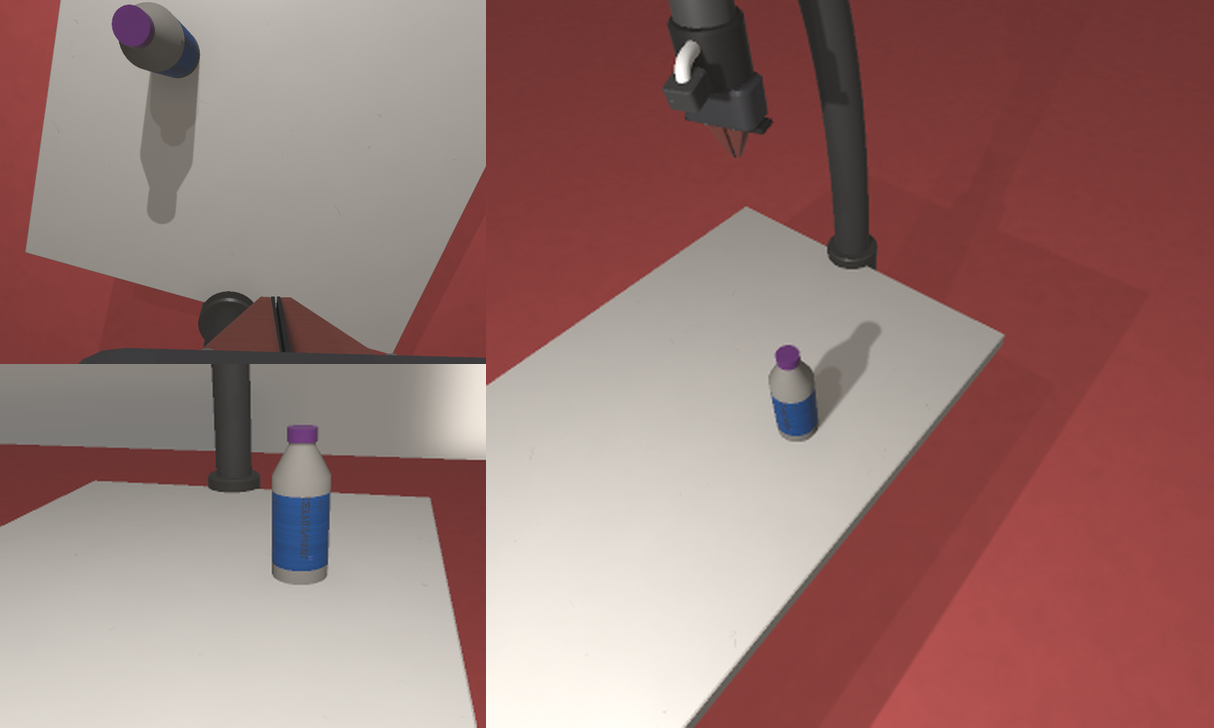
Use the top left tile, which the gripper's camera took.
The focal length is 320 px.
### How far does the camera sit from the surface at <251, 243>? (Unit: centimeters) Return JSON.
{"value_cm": 46.0}

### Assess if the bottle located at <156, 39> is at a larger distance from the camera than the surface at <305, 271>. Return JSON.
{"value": false}

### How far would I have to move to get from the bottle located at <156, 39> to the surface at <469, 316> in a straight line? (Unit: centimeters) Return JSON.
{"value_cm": 165.0}

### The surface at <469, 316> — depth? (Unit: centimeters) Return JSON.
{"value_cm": 136.6}

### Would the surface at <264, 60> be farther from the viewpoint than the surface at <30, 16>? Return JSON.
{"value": false}

